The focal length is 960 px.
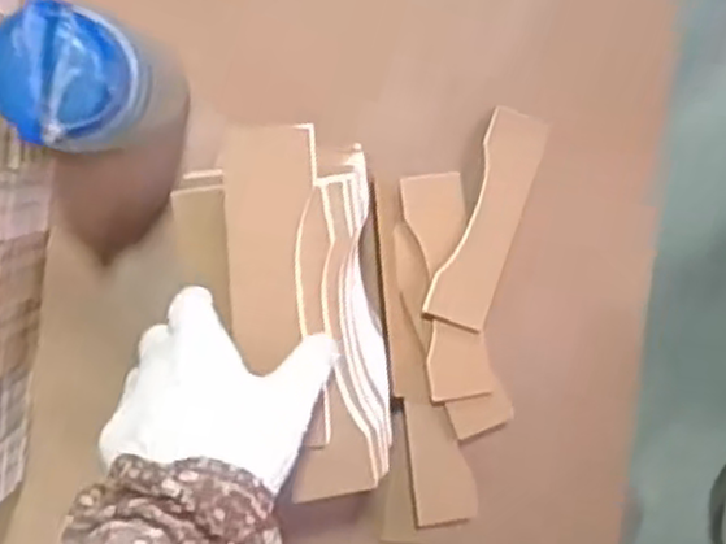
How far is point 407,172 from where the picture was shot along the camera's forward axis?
0.817 meters

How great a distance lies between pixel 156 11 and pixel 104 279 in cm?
22.8

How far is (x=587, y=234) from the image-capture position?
31.80 inches

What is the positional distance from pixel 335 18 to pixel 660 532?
24.93 inches

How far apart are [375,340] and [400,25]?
264 mm

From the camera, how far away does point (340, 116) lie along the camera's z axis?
81.8 centimetres

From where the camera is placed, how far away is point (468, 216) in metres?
0.814

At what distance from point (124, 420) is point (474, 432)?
0.398 meters

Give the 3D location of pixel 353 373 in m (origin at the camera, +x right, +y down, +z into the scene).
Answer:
(-0.005, 0.064, 0.618)

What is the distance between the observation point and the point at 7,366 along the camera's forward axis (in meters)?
0.780

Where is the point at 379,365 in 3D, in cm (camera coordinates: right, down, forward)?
(1.5, 7.5, 79.0)

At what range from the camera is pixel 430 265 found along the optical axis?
0.809m

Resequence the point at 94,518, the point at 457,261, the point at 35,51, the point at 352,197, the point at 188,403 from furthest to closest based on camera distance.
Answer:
the point at 457,261, the point at 352,197, the point at 35,51, the point at 188,403, the point at 94,518

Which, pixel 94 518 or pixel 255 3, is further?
pixel 255 3

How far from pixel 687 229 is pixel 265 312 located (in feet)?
1.916

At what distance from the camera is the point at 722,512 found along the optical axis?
3.256ft

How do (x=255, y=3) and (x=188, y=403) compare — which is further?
(x=255, y=3)

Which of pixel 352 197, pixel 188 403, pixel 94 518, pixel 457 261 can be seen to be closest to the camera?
pixel 94 518

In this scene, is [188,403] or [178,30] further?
[178,30]

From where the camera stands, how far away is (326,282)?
0.597 m

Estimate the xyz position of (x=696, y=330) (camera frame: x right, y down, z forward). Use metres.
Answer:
(0.353, 0.063, 0.990)

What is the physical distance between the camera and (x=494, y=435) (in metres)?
0.858

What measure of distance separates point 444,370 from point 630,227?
7.90 inches
